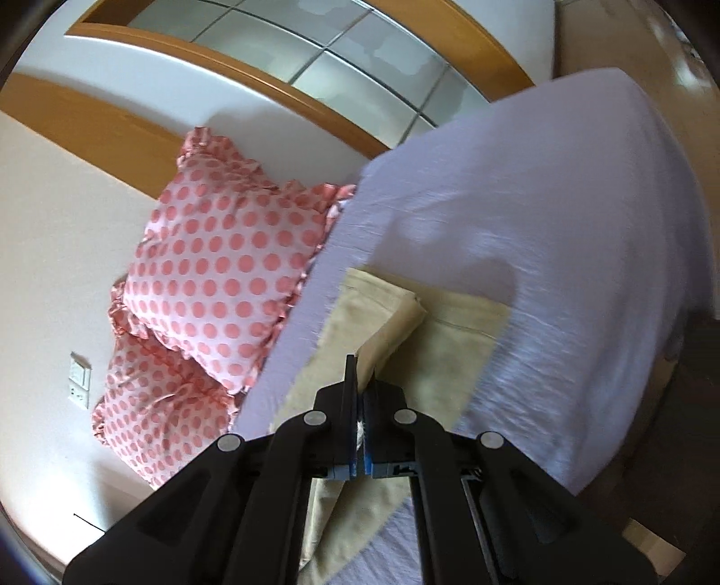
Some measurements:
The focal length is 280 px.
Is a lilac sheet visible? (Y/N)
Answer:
Y
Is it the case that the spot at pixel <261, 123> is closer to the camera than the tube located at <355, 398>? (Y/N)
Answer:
can't see any tube
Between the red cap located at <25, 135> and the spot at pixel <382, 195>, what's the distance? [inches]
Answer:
not in frame
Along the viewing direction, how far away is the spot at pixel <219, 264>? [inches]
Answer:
16.5 in
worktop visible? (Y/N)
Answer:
N
